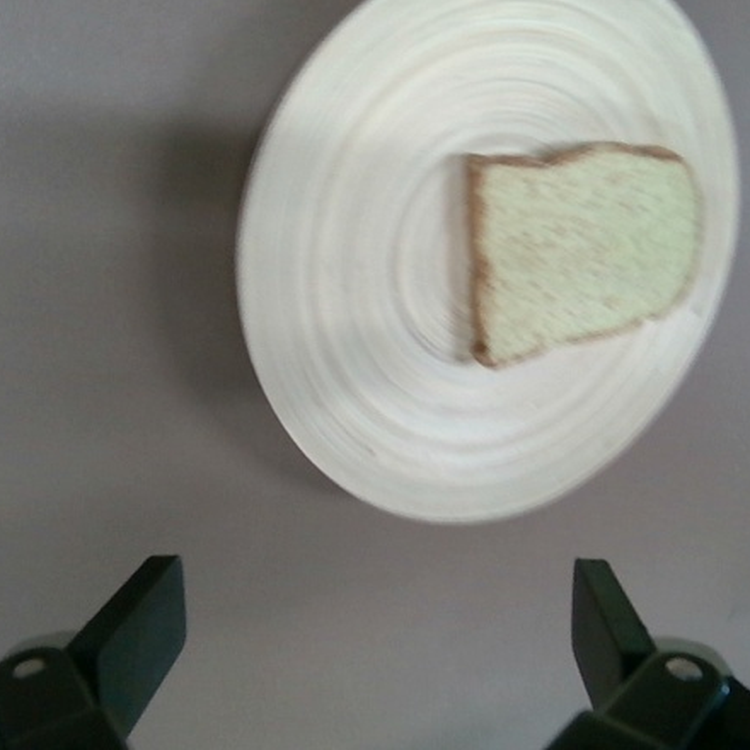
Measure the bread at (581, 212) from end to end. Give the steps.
Physical size ≈ 11.4 cm
Edges: (578, 143), (589, 339)
Size in the image = √((589 - 578)² + (339 - 143)²) = 196 px
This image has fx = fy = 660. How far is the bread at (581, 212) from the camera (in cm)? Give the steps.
Depth = focal length · physical size / size in the image = 660 · 11.4 / 196 = 38.4 cm
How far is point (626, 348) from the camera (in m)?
0.42
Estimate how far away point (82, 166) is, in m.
0.28
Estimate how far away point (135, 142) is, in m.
0.29
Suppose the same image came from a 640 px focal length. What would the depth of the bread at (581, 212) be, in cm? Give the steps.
Depth = focal length · physical size / size in the image = 640 · 11.4 / 196 = 37.2 cm
